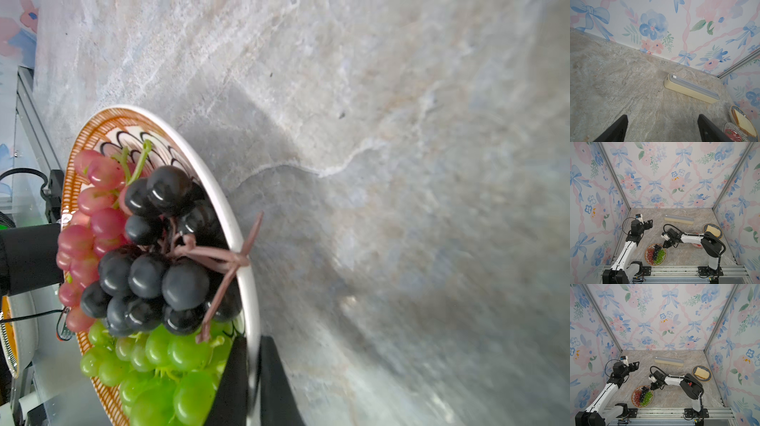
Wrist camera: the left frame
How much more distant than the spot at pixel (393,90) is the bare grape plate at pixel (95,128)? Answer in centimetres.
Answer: 4.8 cm.
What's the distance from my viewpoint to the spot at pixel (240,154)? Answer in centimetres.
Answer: 12.9 cm.
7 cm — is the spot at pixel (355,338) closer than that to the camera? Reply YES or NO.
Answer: NO.
